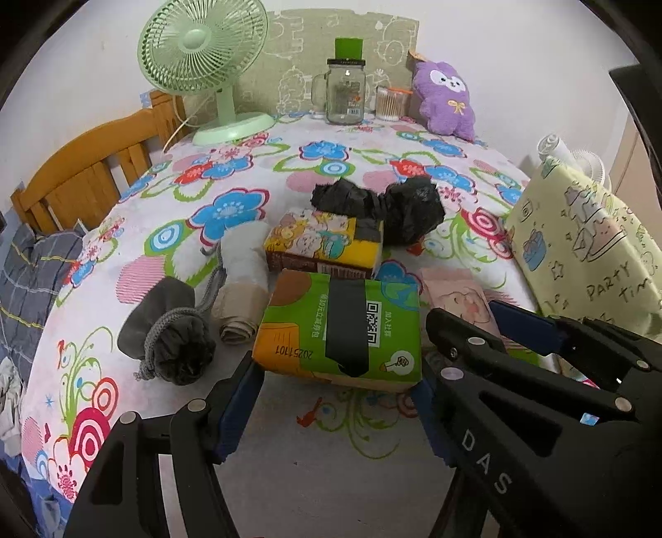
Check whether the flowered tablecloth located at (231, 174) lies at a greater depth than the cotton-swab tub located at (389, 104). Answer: no
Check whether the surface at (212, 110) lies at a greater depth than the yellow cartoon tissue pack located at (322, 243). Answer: yes
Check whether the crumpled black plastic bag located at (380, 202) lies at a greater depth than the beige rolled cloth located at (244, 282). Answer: yes
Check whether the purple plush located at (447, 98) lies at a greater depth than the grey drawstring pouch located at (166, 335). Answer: yes
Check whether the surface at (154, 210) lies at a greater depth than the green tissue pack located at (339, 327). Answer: yes
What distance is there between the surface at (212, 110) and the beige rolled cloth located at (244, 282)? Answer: Approximately 57.5cm.
